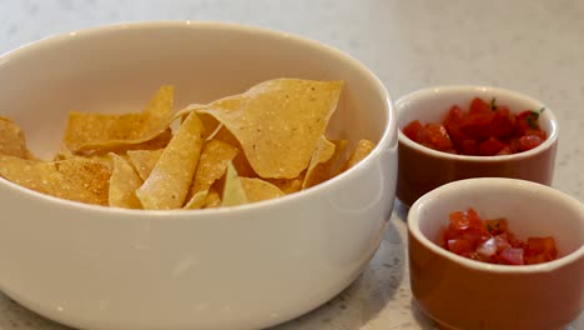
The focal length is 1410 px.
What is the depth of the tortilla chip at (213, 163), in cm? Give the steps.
Endpoints: (224, 142), (190, 196)
Real span ≈ 2.9 cm
Apparent span = √((224 - 190)² + (196 - 142)²) = 64 px
Depth = focal length × real span / apparent span = 1410 × 2.9 / 64 = 63.9 cm
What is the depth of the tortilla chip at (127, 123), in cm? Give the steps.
Endpoints: (63, 140), (173, 108)
Real span ≈ 5.7 cm
Apparent span = √((173 - 63)² + (140 - 108)²) = 115 px
Depth = focal length × real span / apparent span = 1410 × 5.7 / 115 = 69.9 cm
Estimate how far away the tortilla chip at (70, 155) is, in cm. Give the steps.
Endpoints: (55, 155), (112, 165)
Real span ≈ 2.8 cm
Apparent span = √((112 - 55)² + (165 - 155)²) = 58 px
Depth = focal length × real span / apparent span = 1410 × 2.8 / 58 = 68.1 cm
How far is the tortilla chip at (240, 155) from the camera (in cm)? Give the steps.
Endpoints: (221, 127), (256, 177)
Real span ≈ 2.8 cm
Apparent span = √((256 - 221)² + (177 - 127)²) = 61 px
Depth = focal length × real span / apparent span = 1410 × 2.8 / 61 = 64.7 cm
